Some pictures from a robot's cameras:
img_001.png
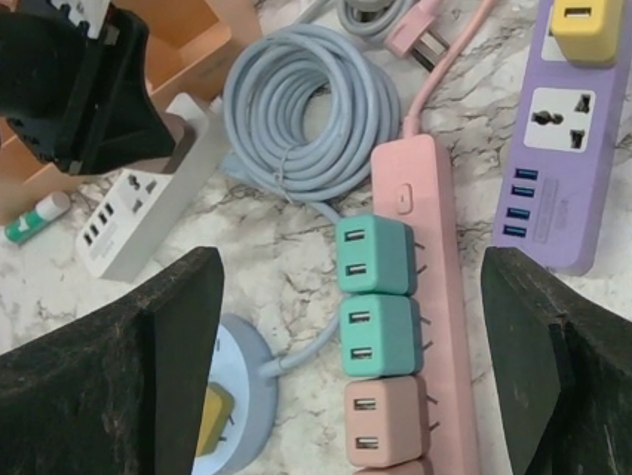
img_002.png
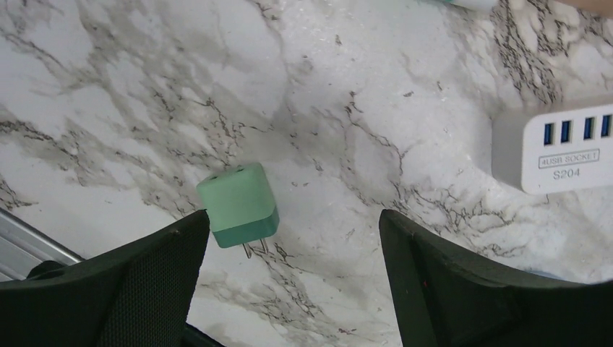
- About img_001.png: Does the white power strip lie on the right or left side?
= left
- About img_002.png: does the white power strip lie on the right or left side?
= right
